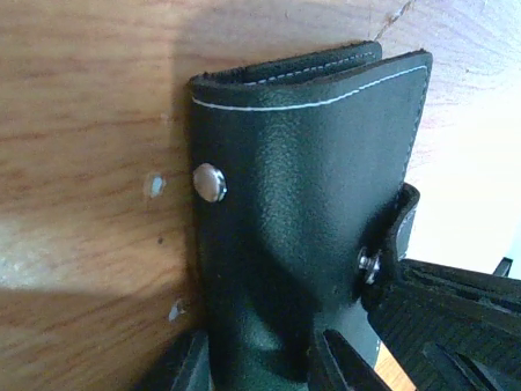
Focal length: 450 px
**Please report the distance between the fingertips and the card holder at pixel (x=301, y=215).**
35 mm

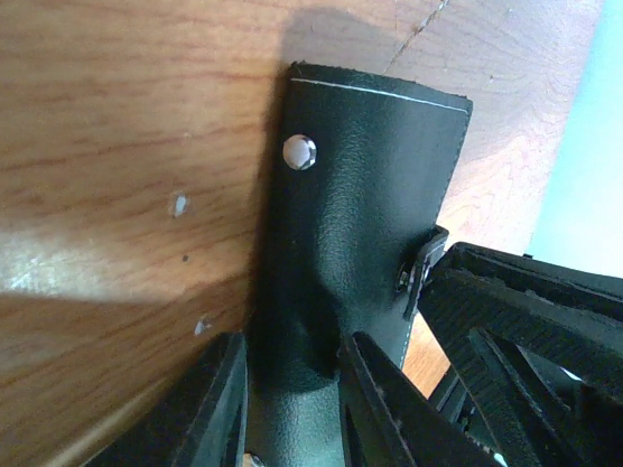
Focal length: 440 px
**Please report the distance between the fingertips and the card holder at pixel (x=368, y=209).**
37 mm

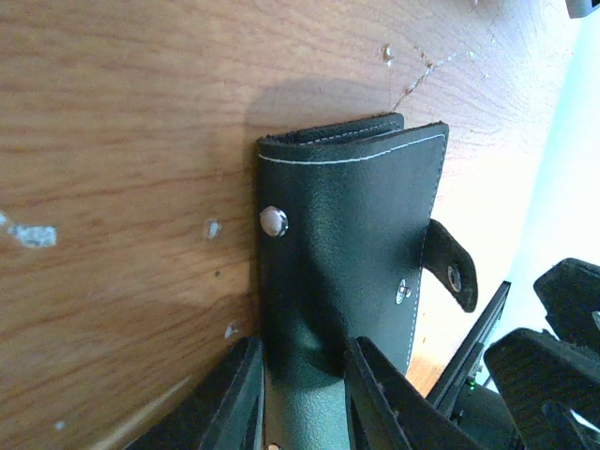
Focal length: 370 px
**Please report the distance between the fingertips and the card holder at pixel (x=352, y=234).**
36 mm

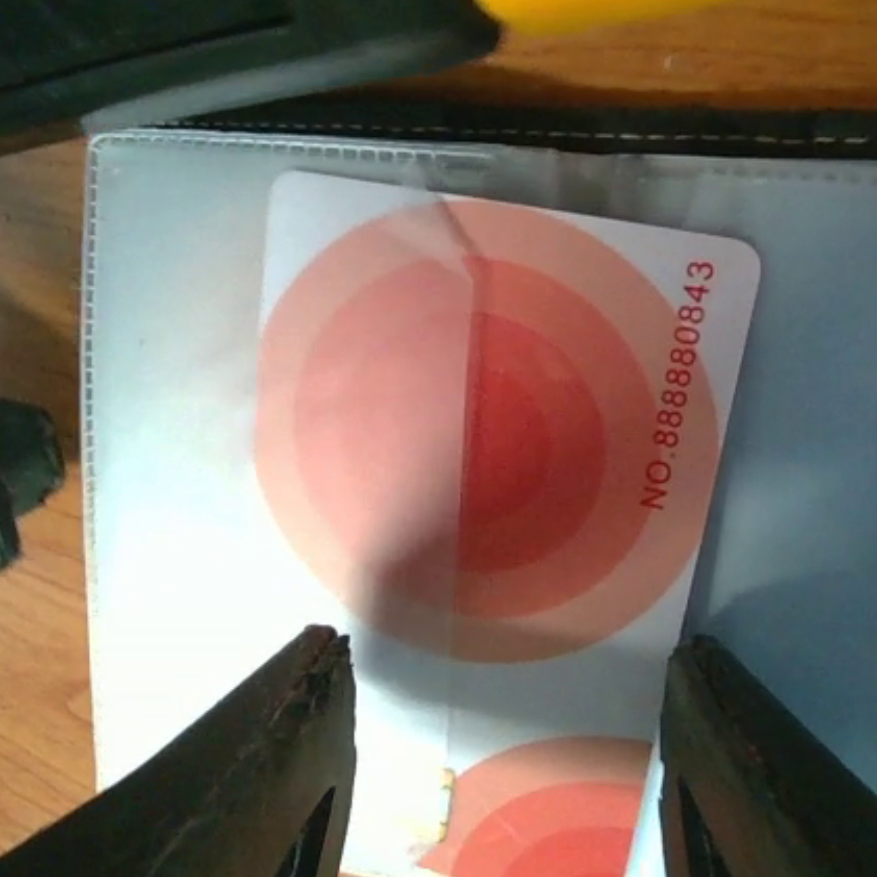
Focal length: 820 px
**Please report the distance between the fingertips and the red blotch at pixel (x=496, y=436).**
27 mm

